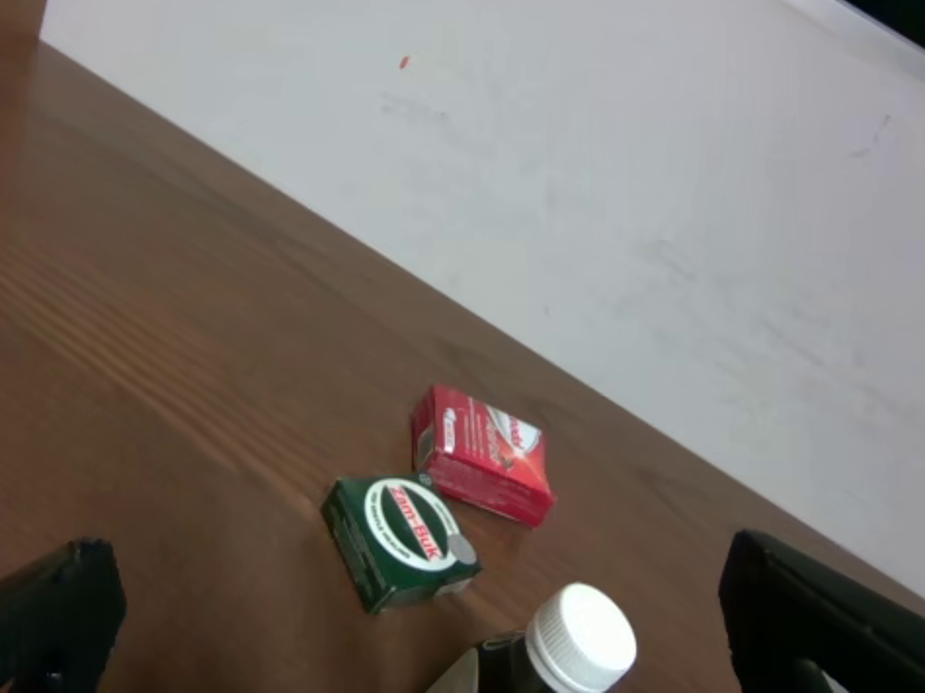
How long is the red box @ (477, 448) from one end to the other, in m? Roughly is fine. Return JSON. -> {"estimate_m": 0.09}
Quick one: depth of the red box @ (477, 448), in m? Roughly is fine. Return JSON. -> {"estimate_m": 0.38}
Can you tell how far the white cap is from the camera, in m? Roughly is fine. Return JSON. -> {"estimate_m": 0.19}
